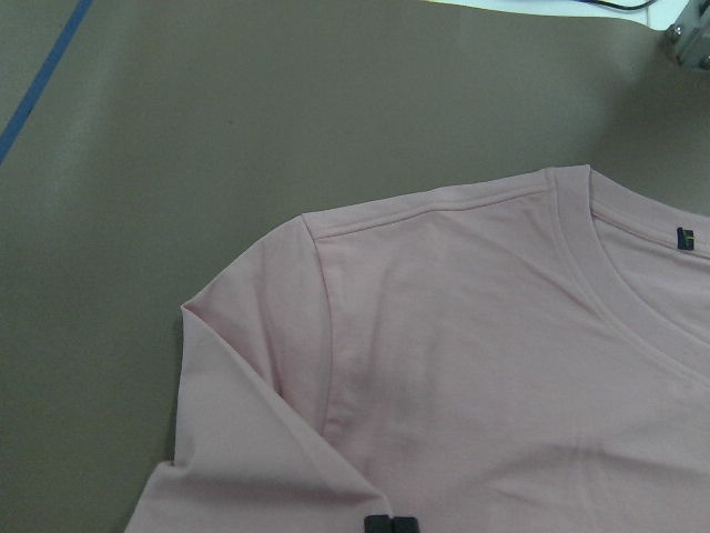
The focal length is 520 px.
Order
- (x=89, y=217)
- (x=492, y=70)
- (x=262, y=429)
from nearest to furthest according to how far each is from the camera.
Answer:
1. (x=262, y=429)
2. (x=89, y=217)
3. (x=492, y=70)

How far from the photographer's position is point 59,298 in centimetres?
25.1

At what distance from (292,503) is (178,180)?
17.5 cm

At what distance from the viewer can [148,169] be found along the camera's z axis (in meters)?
0.280

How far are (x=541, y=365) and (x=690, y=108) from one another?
0.592 feet

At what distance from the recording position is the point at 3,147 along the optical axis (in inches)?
11.30

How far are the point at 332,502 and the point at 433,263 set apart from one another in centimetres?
11.9

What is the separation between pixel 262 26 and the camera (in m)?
0.321

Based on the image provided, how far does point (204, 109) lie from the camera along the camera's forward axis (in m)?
0.296

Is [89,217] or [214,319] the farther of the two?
[89,217]

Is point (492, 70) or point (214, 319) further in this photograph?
point (492, 70)

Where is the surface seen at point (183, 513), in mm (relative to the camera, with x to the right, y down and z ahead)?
(-68, 97, 205)

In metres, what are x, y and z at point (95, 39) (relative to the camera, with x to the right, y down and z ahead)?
(-0.161, -0.142, 0.318)

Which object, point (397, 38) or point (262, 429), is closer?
point (262, 429)

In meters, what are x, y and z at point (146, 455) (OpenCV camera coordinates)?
(-0.090, 0.080, 0.221)

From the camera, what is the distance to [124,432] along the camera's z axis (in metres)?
0.225

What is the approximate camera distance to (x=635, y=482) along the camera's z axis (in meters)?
0.214

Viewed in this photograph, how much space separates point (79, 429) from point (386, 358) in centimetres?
13.9

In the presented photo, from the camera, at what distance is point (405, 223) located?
0.263m

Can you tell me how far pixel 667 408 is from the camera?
0.742 ft

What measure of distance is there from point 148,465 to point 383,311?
0.402 ft

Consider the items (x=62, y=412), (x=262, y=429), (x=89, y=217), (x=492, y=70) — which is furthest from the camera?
(x=492, y=70)

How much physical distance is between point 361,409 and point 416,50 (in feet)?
0.702
